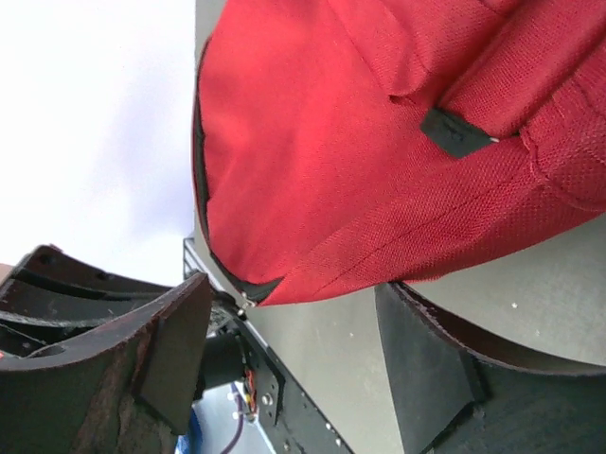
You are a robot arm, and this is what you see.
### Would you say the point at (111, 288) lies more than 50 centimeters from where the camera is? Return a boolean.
False

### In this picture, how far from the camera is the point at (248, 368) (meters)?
Somewhere near 0.466 meters.

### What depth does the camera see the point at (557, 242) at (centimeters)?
I'd estimate 16.5 centimeters.

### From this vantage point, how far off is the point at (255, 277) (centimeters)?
That's 22.2 centimeters.

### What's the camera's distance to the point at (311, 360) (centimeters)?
About 36.1 centimeters from the camera.

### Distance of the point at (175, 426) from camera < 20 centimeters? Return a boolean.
True

